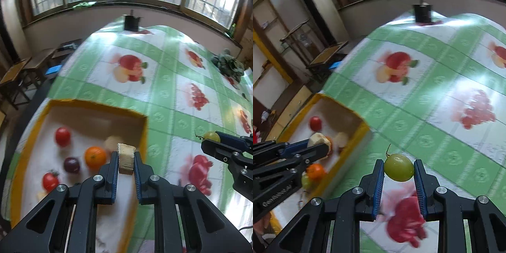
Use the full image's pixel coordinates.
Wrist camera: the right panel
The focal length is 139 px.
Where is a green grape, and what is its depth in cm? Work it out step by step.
Position in the image: (399, 167)
Opposite edges: (386, 157), (411, 177)
Span in pixels = √((411 − 386)² + (177 − 157)²) = 32 px
Physical span ≈ 2.8 cm
Depth = focal length × physical span / span in pixels = 139 × 2.8 / 32 = 12.2 cm
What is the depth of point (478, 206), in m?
0.059
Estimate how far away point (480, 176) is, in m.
0.158
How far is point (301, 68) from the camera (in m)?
1.524
